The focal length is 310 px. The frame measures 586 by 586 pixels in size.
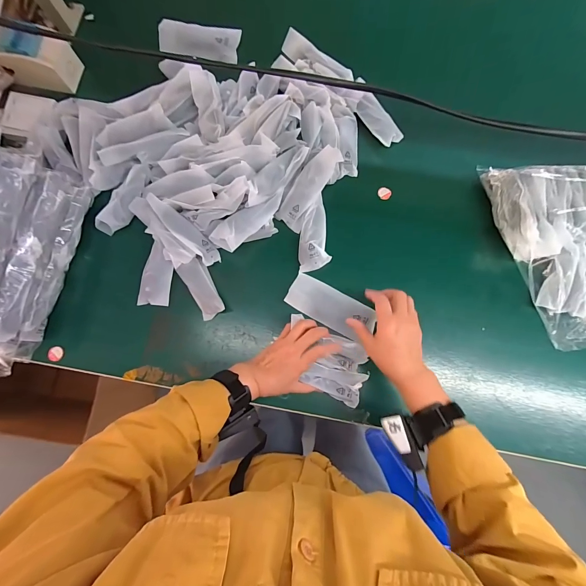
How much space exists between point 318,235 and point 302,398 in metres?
0.278

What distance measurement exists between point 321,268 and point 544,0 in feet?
2.461

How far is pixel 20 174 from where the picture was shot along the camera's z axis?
41.4cm

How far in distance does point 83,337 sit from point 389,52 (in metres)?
0.845

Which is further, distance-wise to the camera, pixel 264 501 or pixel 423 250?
pixel 423 250

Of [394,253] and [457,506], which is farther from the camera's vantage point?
[394,253]

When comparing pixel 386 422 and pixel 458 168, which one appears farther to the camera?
pixel 458 168

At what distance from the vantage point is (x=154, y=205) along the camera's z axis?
1.699 feet

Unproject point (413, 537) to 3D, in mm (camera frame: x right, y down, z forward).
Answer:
(88, 177, 227)

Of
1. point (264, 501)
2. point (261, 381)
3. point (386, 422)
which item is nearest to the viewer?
point (264, 501)

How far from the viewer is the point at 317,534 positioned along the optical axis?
22.5 cm

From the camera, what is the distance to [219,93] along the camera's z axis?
564 mm

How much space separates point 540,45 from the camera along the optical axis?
2.225ft

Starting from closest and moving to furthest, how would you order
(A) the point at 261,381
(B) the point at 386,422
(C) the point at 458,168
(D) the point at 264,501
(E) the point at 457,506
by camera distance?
(D) the point at 264,501, (E) the point at 457,506, (B) the point at 386,422, (A) the point at 261,381, (C) the point at 458,168

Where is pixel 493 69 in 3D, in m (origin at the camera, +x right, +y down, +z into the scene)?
(0.495, -0.555, 0.753)

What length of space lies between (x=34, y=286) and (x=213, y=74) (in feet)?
1.554

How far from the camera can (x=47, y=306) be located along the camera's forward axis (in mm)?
509

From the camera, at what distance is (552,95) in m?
0.696

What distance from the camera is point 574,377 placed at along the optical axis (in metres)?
0.520

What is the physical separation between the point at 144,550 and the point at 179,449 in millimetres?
148

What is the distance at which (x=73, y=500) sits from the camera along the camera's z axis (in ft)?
0.845

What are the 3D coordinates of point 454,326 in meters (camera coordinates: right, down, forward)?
(0.282, 0.059, 0.539)

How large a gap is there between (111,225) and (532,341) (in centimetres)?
75.9
